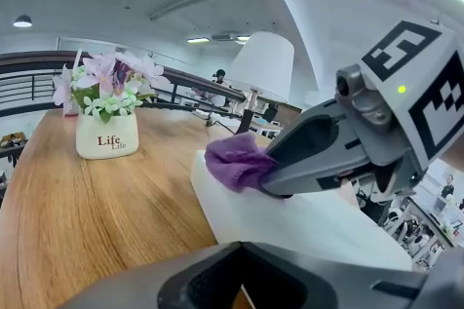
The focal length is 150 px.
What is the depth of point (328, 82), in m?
3.60
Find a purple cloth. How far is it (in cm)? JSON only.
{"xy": [235, 160], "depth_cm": 14.4}
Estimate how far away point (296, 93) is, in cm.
412.3
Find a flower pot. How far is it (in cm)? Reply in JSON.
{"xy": [111, 141], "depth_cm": 21.2}
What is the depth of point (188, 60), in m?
5.00
